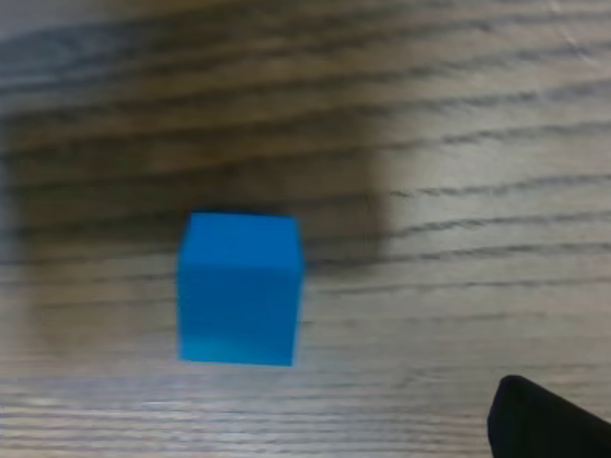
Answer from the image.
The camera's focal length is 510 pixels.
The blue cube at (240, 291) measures 0.026 meters across.
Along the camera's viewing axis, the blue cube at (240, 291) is 0.106 meters out.
